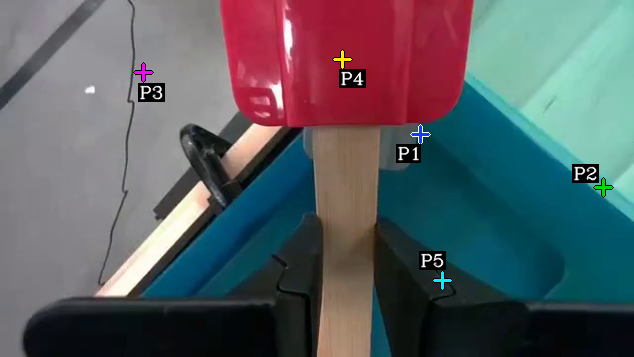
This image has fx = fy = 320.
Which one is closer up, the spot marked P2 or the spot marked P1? spot marked P2
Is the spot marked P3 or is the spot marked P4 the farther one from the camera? spot marked P3
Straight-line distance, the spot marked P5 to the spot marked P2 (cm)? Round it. 14
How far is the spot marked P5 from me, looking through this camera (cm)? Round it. 6
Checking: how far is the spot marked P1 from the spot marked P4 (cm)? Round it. 17
